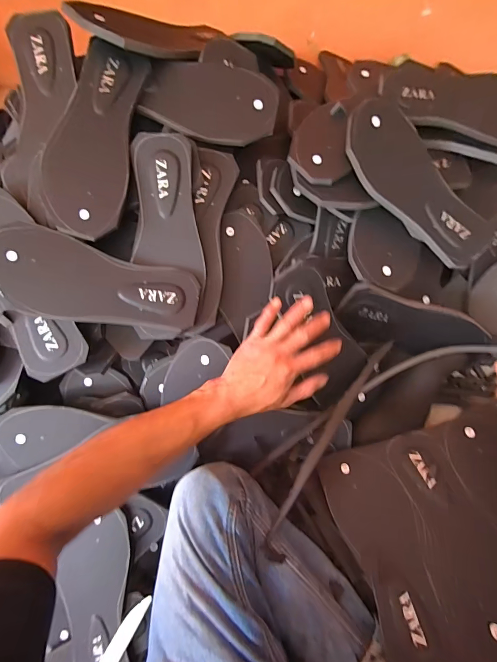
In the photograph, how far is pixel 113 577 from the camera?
0.42m

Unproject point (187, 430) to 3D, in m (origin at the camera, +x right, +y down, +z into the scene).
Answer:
(-0.065, 0.108, 0.346)

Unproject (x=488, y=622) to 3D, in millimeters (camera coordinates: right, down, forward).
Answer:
(260, 316, 319)

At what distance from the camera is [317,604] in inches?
14.80

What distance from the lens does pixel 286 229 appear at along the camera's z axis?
51.3 centimetres

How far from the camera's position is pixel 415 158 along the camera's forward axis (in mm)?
467

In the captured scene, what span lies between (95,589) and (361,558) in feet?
1.17

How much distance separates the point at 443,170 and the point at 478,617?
22.30 inches

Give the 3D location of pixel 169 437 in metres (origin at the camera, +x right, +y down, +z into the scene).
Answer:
(-0.083, 0.113, 0.337)

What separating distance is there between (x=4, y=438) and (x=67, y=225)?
279 millimetres

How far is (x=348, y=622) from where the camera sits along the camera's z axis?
387 millimetres

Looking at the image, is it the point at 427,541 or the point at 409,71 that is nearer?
the point at 427,541

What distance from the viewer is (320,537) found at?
0.43 m

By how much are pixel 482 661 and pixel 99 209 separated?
667mm

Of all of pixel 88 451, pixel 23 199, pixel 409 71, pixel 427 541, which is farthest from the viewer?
pixel 409 71

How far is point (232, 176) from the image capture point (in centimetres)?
47.7

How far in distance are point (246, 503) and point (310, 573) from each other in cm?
12.7

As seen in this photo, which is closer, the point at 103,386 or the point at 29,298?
the point at 29,298

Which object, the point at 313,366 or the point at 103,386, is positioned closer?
the point at 313,366

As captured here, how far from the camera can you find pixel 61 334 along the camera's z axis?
419 millimetres

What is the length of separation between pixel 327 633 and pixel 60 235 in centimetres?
58.8

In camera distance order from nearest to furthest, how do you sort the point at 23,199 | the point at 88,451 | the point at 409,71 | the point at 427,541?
the point at 88,451
the point at 427,541
the point at 23,199
the point at 409,71

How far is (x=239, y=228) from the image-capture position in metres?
0.49
